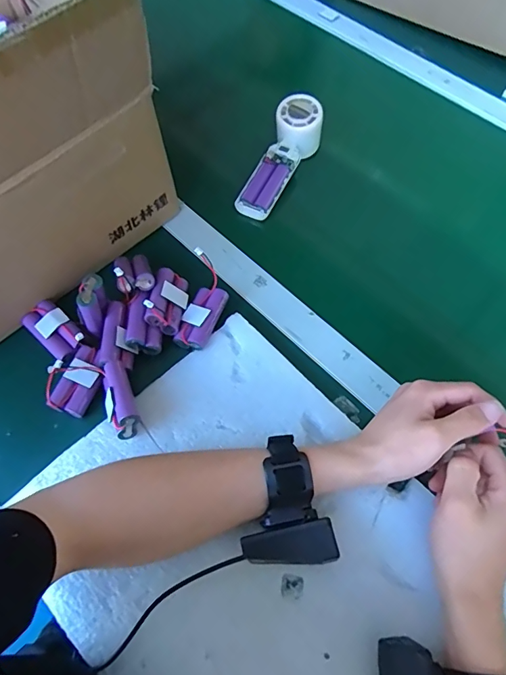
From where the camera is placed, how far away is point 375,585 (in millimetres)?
358

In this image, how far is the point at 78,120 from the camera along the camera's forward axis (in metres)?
0.349

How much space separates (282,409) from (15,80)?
12.46 inches

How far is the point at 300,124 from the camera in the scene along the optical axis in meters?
0.547

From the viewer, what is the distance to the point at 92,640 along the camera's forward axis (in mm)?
339

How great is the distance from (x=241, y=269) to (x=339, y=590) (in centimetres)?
32.3

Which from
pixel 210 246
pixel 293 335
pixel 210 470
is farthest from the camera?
pixel 210 246

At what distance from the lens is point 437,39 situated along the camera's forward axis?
72.0 cm

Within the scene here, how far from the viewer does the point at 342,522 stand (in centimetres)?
37.8

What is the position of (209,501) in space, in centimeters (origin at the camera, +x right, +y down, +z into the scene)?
(-3.2, 11.9, 32.8)

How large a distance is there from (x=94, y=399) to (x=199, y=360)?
0.106m

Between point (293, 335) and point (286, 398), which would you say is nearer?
point (286, 398)

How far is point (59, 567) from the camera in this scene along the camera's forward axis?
302 mm

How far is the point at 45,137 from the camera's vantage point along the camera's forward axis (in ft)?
1.100

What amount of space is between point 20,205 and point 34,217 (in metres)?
0.019

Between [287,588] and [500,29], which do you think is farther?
[500,29]

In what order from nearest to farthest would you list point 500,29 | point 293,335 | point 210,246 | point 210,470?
point 210,470 < point 293,335 < point 210,246 < point 500,29

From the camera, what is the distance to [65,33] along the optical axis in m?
0.283

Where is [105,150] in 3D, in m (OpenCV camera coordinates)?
(-0.127, -0.161, 0.389)

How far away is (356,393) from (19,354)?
34.0cm

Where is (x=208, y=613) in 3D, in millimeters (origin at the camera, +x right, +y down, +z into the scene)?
(-33, 209, 341)

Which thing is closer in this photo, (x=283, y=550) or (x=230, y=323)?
(x=283, y=550)
